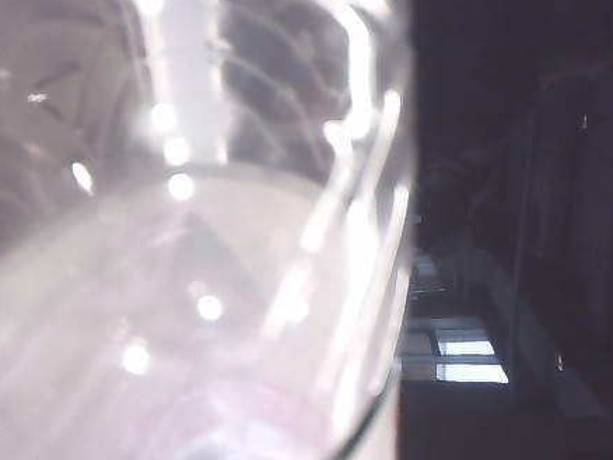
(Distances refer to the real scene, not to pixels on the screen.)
Between point 602,81 and point 529,98, the distance is 49mm.
Relative to the camera, point 588,311 sits at a depth of 491mm.
The range from the camera to point 567,249 is 492mm.
Measured from the camera, point 602,81 is 471mm away.
The estimated distance from point 588,311 to point 545,160 is 119mm.
Along the camera's viewing axis, point 599,333 is 490mm out.
Between point 571,245 and point 567,249, the distance is 4mm.
